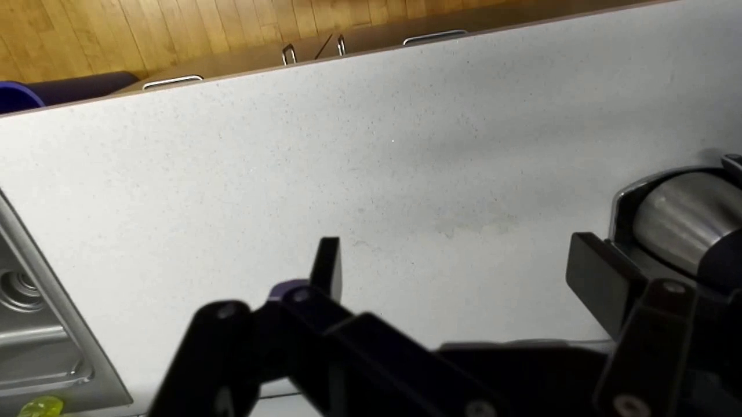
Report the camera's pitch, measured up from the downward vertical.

28°

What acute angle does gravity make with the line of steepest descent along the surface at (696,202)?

9°

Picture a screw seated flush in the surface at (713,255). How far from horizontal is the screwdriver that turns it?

31°

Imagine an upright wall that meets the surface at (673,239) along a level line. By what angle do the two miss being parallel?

9°

